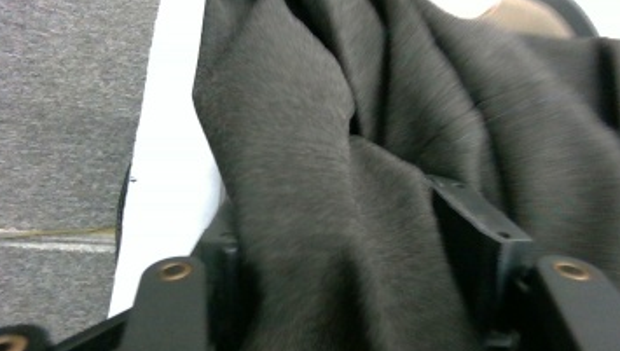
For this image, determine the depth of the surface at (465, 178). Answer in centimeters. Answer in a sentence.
That's 11.4 cm.

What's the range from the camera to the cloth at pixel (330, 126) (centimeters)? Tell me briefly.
Somewhere near 10.0 cm.

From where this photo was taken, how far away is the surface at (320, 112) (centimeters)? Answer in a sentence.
The camera is 10.2 cm from the surface at (320, 112).

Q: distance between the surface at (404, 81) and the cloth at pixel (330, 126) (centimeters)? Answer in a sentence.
They're about 4.5 cm apart.

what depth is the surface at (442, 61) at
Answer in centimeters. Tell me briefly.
Estimated at 13.1 cm.

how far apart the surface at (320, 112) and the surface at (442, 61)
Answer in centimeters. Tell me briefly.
Around 5.7 cm.

